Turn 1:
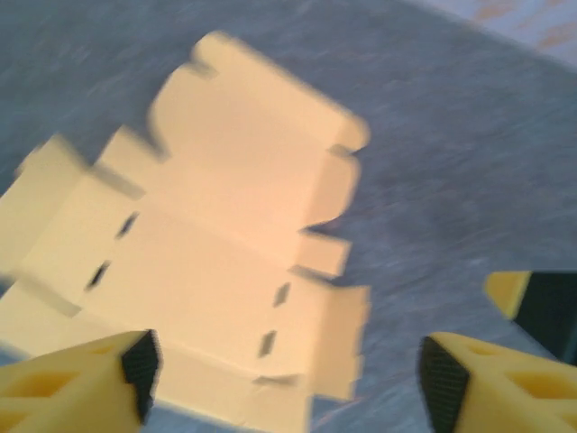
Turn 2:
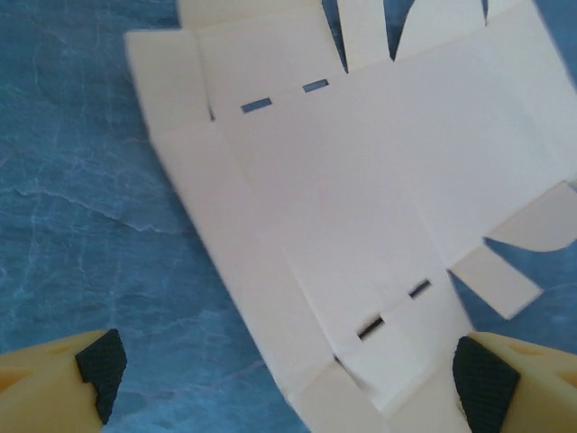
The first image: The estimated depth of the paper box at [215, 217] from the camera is 0.319 m.
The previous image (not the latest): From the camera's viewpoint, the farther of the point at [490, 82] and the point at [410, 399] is the point at [490, 82].
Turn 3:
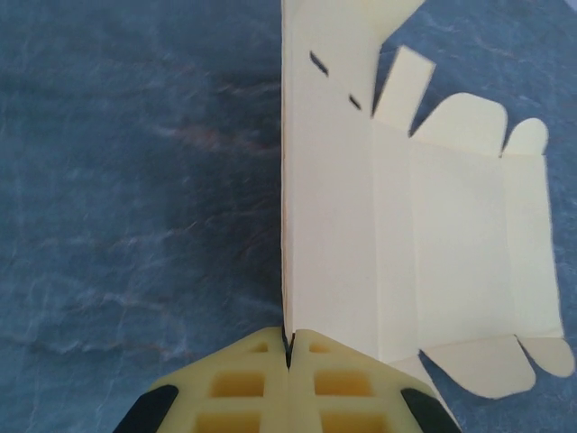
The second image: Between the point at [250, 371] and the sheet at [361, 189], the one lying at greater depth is the sheet at [361, 189].
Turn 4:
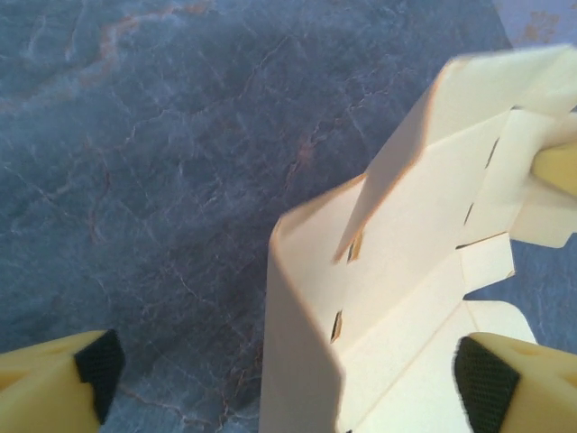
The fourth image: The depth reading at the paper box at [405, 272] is 0.195 m.
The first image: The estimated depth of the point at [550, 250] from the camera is 0.495 m.
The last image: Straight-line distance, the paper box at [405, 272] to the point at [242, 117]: 0.123 m.
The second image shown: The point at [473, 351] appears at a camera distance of 0.084 m.
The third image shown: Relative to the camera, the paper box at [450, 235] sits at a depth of 0.253 m.
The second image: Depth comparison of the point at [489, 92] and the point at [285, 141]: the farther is the point at [489, 92].
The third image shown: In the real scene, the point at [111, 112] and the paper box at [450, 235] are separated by 0.227 m, point to point.
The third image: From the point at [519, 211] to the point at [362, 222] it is 0.174 m.
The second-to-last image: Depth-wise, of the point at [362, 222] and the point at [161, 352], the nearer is the point at [161, 352].
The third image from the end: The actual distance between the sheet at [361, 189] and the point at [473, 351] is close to 0.158 m.
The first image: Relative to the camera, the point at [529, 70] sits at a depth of 0.578 m.
